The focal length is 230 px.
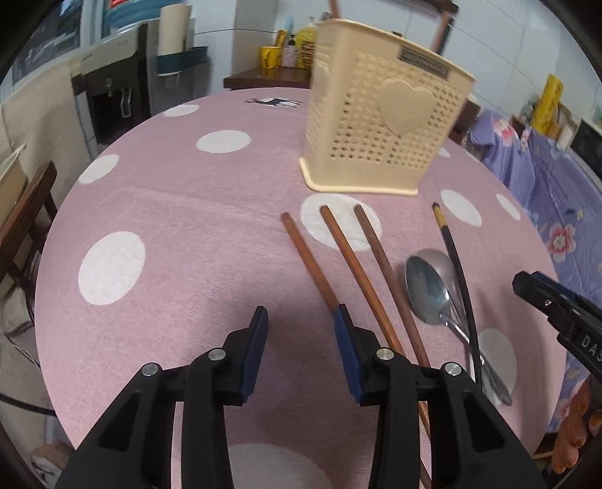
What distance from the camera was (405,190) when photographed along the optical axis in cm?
23.3

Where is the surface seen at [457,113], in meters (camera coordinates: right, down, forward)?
(0.148, -0.132, 0.151)

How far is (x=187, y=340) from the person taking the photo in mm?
117

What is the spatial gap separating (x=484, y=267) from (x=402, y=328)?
139mm

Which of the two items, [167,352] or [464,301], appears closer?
[167,352]

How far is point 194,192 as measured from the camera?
0.635 feet

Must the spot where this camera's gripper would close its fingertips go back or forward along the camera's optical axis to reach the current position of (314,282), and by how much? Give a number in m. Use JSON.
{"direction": "forward", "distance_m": 0.023}

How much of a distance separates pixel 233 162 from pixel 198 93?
2.454ft

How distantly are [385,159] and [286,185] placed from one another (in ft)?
0.323

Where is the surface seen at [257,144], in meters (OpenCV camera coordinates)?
(-0.054, -0.134, 0.261)

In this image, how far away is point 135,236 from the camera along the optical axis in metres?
0.155

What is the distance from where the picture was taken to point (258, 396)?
4.13 inches

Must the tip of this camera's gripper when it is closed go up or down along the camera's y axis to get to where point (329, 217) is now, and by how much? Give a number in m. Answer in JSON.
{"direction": "up", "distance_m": 0.064}

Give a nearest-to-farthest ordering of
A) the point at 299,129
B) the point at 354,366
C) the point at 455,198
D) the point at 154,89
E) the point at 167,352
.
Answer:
the point at 354,366 → the point at 167,352 → the point at 455,198 → the point at 299,129 → the point at 154,89

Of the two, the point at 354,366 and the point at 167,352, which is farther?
the point at 167,352

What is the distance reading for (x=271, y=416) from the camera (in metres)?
0.099

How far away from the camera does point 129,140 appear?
258mm

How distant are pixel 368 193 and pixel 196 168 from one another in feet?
0.603

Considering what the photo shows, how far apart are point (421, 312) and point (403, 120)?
155 mm

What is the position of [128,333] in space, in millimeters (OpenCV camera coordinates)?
(-110, 52, 110)

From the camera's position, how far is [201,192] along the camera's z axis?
19.5cm

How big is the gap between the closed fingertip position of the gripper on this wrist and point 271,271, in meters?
0.038

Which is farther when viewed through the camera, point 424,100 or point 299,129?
point 299,129

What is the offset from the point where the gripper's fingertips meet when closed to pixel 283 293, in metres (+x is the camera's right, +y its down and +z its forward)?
(-0.011, -0.009, 0.015)

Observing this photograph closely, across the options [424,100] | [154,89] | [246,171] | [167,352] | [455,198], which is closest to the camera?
[167,352]

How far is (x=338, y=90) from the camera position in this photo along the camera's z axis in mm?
137

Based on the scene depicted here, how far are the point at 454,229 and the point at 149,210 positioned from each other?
311 mm
